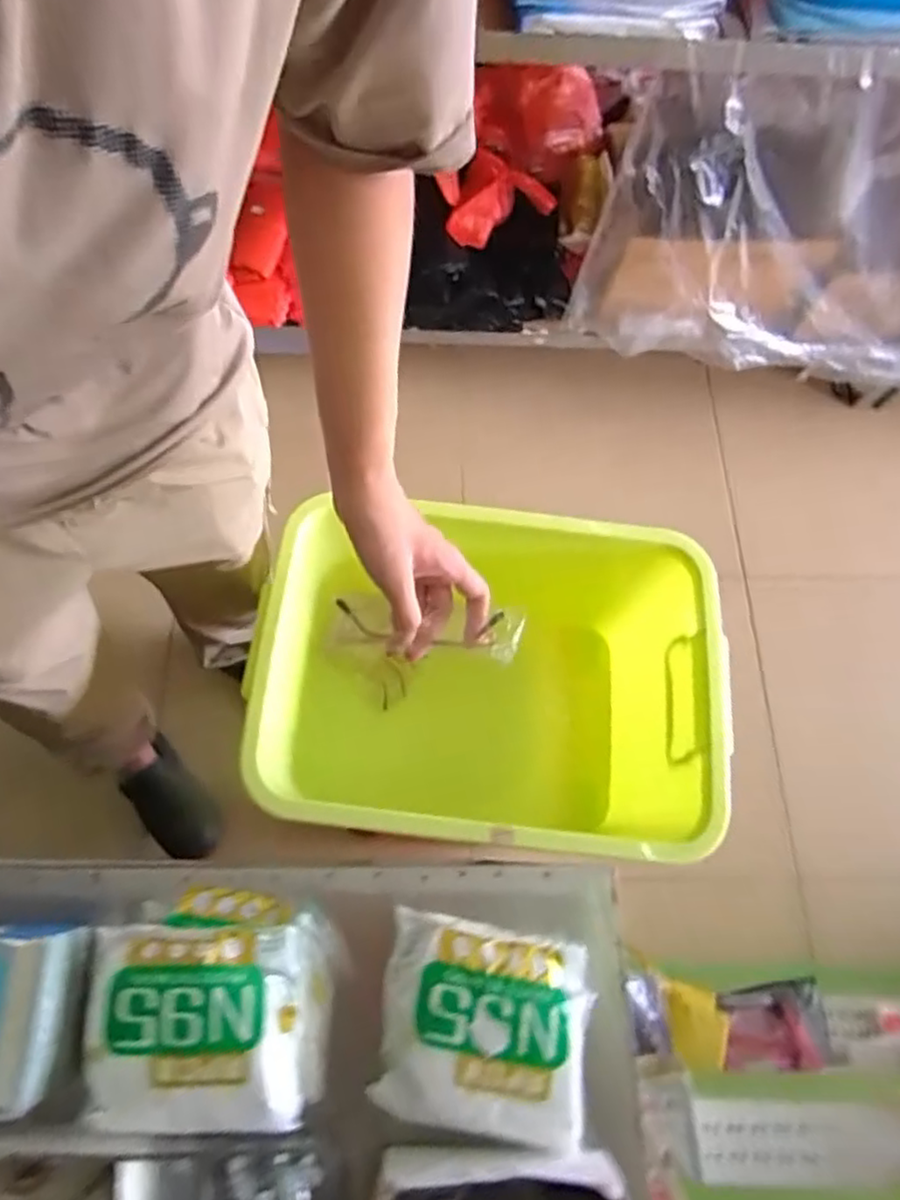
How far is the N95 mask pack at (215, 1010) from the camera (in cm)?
46.4
